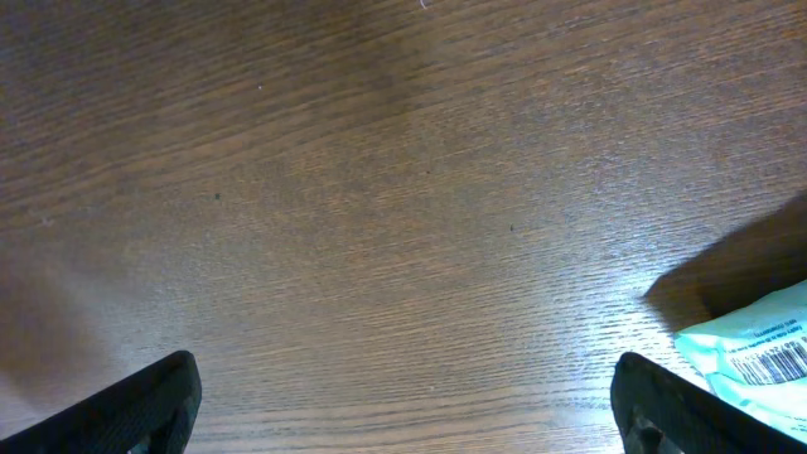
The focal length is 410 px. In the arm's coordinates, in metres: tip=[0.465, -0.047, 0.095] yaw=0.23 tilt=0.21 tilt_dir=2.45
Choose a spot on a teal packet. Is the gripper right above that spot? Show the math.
Teal packet: pixel (744, 348)
Where the gripper would land: (428, 244)
Error right in the picture ≈ 0.126 m
Error up in the picture ≈ -0.029 m
Picture right, in the arm's axes = (cos(yaw), sin(yaw)) = (cos(0.23), sin(0.23)) = (0.974, 0.228)
Picture up, in the arm's axes = (-sin(yaw), cos(yaw)) = (-0.228, 0.974)
Move = error right × picture right + error up × picture up = 0.126 × (0.974, 0.228) + (-0.029) × (-0.228, 0.974) = (0.129, 0.000) m
New position = tip + move = (0.465, -0.047) + (0.129, 0.000) = (0.594, -0.047) m
Distance to move = √(0.129² + 0.000²) = 0.129 m
Lined up (within 0.02 m)? 0.129 ≥ 0.02, so no
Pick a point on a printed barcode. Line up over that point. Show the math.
Printed barcode: pixel (774, 366)
Where the gripper would land: (428, 244)
Error right in the picture ≈ 0.133 m
Error up in the picture ≈ -0.032 m
Picture right, in the arm's axes = (cos(yaw), sin(yaw)) = (cos(0.23), sin(0.23)) = (0.974, 0.228)
Picture up, in the arm's axes = (-sin(yaw), cos(yaw)) = (-0.228, 0.974)
Move = error right × picture right + error up × picture up = 0.133 × (0.974, 0.228) + (-0.032) × (-0.228, 0.974) = (0.137, -0.001) m
New position = tip + move = (0.465, -0.047) + (0.137, -0.001) = (0.602, -0.048) m
Distance to move = √(0.137² + (-0.001)²) = 0.137 m
Lined up already (within 0.02 m)? 0.137 ≥ 0.02, so no
